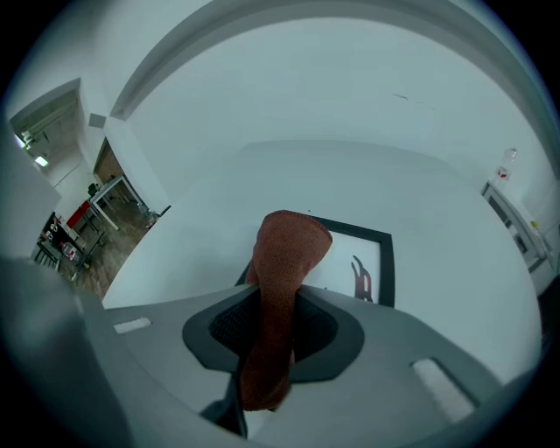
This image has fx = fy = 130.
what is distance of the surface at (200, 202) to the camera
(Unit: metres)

Close to 0.315 metres.

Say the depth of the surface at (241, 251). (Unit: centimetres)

The surface at (241, 251) sits about 20.4 centimetres away.

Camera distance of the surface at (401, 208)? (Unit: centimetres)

Around 21.4 centimetres.

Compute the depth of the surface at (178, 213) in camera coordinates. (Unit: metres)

The camera is 0.300 metres from the surface at (178, 213).

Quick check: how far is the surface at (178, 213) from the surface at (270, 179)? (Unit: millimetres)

My estimate is 264 millimetres.

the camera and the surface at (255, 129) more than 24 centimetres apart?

yes

